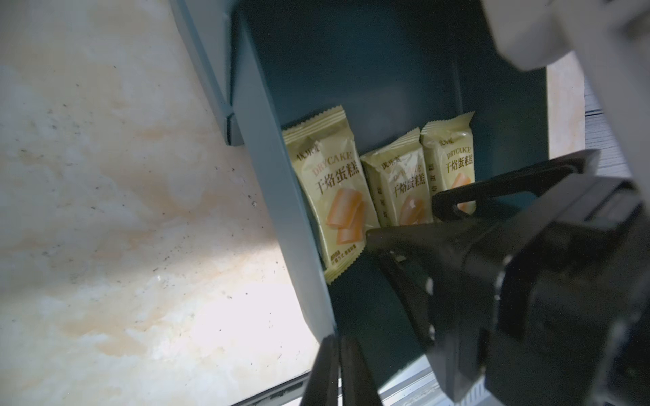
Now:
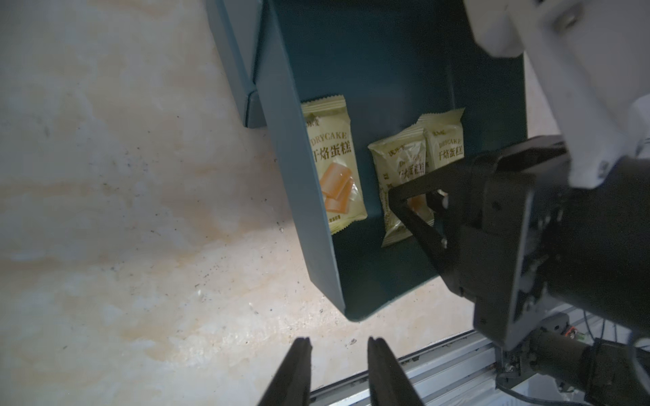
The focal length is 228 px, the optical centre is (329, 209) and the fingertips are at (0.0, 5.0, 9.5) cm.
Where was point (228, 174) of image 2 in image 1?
[185, 138]
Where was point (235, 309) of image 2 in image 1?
[204, 295]
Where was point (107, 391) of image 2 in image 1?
[53, 394]
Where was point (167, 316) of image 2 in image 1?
[121, 306]
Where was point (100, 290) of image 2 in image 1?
[31, 280]
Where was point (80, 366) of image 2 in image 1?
[16, 368]
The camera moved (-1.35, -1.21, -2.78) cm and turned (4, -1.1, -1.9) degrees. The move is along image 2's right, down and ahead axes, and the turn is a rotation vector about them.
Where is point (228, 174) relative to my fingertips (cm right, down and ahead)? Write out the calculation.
Same point in image 1: (185, 138)
Lens distortion: small
Corrected for the turn = (185, 138) rotated by (-4, 1.1, 1.9) degrees = (196, 151)
Disparity in x = 196 - 228 = -32 px
Pixels from centre = 196 - 329 = -133 px
Depth = (focal length × move right - pixels from centre × move ahead) / disparity = (228 × (-1.35) - (-133) × (-2.78)) / (-32) = (-307.8 - 369.74) / (-32) = -677.54 / (-32) = 21.2 cm
Right of the camera ≈ -9.4 cm
Down from the camera ≈ -3.1 cm
Offset = (right, down, depth) - fingertips = (-9.4, -3.1, 21.2) - (0.0, 5.0, 9.5) = (-9.4, -8.1, 11.7) cm
Is that point where the fingertips would close? no
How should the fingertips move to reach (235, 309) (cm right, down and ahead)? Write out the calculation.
Same point in image 1: (204, 295)
Lens distortion: small
Corrected for the turn = (204, 295) rotated by (-4, 1.1, 1.9) degrees = (203, 308)
Disparity in x = 203 - 235 = -32 px
Pixels from centre = 203 - 329 = -126 px
Depth = (focal length × move right - pixels from centre × move ahead) / disparity = (228 × (-1.35) - (-126) × (-2.78)) / (-32) = (-307.8 - 350.28) / (-32) = -658.08 / (-32) = 20.6 cm
Right of the camera ≈ -8.5 cm
Down from the camera ≈ 8.5 cm
Offset = (right, down, depth) - fingertips = (-8.5, 8.5, 20.6) - (0.0, 5.0, 9.5) = (-8.5, 3.5, 11.1) cm
Is that point where the fingertips would close? no
